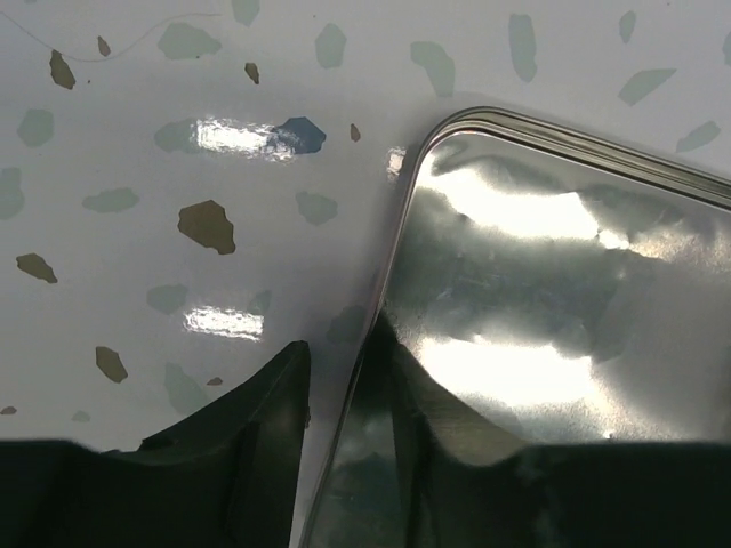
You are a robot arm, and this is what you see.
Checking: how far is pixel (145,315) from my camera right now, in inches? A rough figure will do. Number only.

6

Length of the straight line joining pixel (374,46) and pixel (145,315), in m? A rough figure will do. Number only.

0.11

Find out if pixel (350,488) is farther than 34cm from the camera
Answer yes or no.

no

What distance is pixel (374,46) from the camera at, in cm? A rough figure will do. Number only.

13

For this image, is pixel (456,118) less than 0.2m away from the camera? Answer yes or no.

yes

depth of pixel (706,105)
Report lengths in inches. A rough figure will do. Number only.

6

